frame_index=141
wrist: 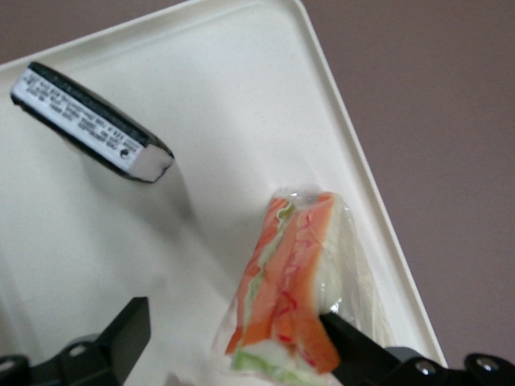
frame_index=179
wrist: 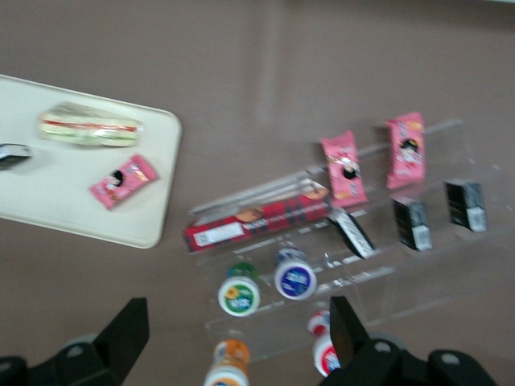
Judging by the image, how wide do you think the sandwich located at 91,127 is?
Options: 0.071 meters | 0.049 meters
0.071 meters
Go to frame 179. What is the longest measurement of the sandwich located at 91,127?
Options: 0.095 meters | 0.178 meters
0.178 meters
